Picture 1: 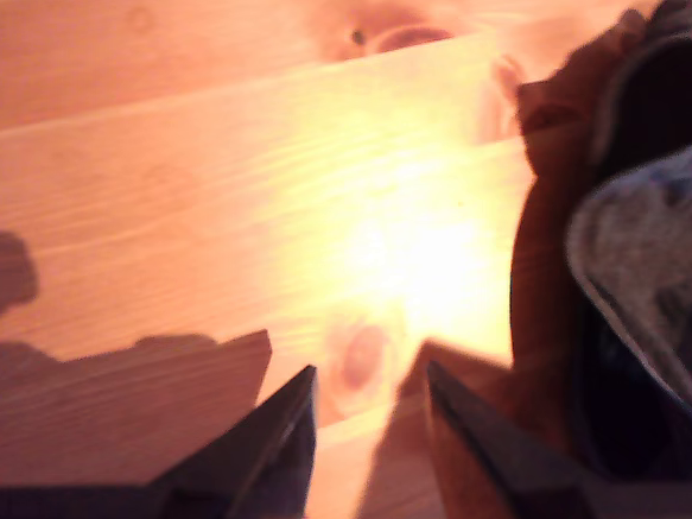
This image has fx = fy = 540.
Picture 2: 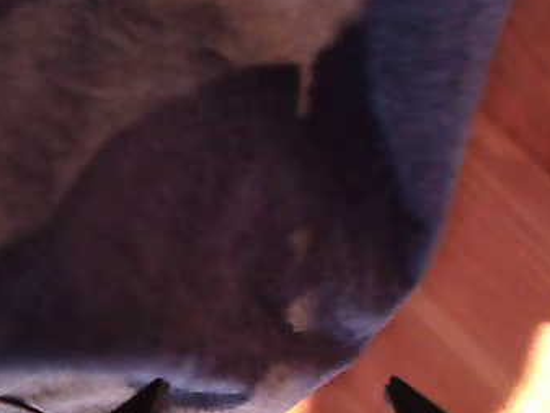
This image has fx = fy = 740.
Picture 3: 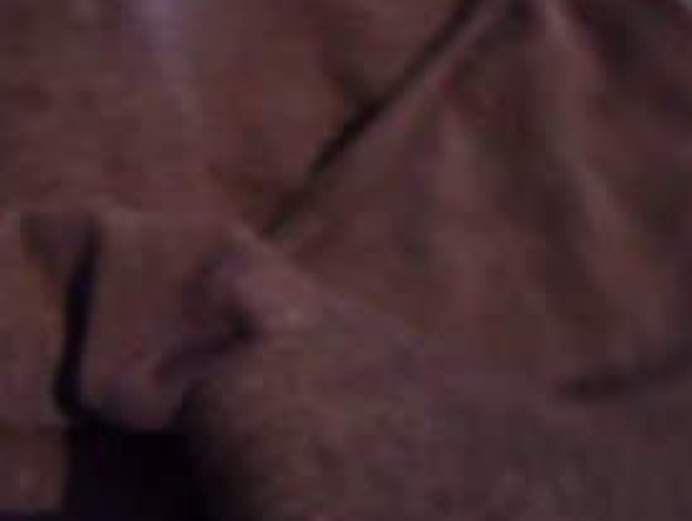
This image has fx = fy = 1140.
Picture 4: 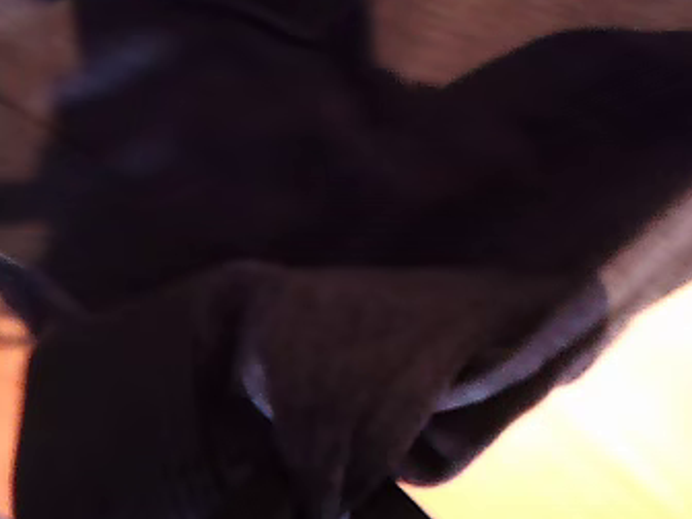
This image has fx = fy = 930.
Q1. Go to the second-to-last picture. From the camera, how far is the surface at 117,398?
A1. Roughly 14.9 centimetres

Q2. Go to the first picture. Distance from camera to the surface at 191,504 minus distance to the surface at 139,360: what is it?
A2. Roughly -14.1 centimetres

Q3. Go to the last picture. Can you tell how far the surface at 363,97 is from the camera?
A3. Roughly 23.8 centimetres

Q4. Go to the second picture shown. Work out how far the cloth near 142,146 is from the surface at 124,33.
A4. Roughly 3.4 centimetres

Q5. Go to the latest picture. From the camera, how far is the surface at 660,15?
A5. Roughly 23.0 centimetres

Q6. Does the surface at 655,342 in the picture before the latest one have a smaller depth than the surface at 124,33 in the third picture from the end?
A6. Yes

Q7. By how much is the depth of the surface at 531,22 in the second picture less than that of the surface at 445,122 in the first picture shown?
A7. 3.9 centimetres

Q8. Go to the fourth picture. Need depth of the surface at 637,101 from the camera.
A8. Roughly 23.3 centimetres

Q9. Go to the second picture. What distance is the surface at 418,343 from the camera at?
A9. Roughly 22.0 centimetres

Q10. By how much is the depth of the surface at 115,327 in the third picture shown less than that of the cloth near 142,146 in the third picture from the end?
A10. 7.4 centimetres

